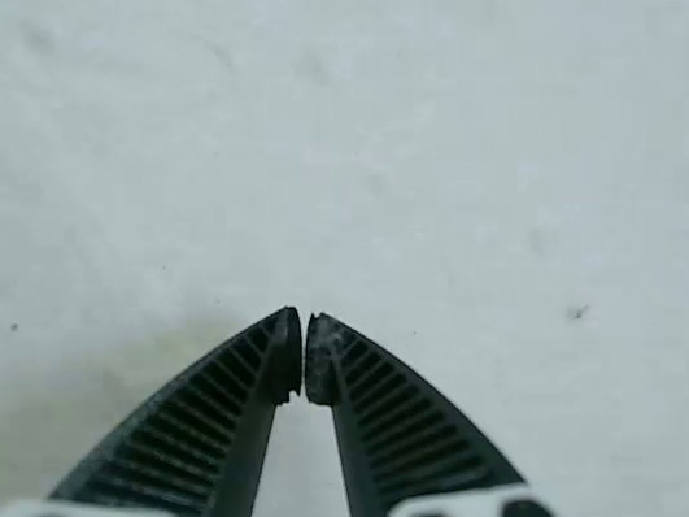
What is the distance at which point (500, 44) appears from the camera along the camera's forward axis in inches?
6.87

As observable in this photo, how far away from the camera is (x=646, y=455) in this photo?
178 mm

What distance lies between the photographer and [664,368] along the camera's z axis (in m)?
0.182

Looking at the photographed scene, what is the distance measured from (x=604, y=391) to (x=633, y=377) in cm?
1.1

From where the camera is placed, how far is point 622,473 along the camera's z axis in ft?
0.575

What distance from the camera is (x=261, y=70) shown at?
0.510 feet

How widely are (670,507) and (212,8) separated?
7.59 inches

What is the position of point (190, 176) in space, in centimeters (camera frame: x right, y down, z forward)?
(-3.9, -2.1, 14.8)

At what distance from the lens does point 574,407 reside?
6.80 inches

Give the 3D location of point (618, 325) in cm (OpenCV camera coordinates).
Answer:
(8.1, 2.0, 17.8)

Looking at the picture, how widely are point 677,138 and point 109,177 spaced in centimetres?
17.0

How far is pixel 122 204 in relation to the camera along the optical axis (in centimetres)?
14.4

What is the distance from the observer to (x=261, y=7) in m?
0.157

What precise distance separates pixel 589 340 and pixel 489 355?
0.032 metres

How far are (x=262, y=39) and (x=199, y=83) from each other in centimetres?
2.1

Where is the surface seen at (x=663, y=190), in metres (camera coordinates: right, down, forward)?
(0.098, -0.021, 0.186)

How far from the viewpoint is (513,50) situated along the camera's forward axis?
0.176m

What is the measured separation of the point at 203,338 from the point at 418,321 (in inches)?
2.28
